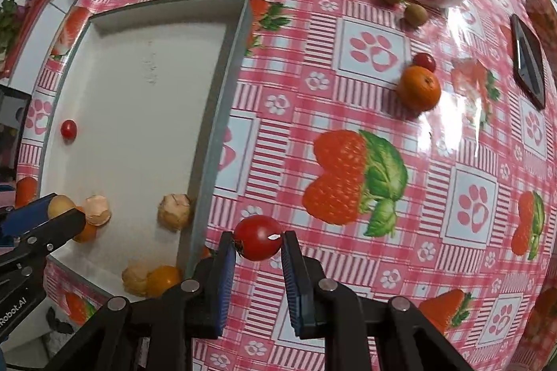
If you edit the photo so the mandarin at <420, 87> and the cherry tomato at <257, 237> trade places, would the mandarin at <420, 87> then be on the right or left of the cherry tomato at <257, 237>?
A: right
B: left
B: left
If the gripper drifted off the mandarin at <420, 87> and ended up over the cherry tomato at <257, 237>, which way did it drift, left or right?
A: right
B: left
B: left
Would it be correct to say the small red tomato at <424, 60> sits farther from the lens than the cherry tomato at <257, 237>?
A: yes
B: no
A: yes
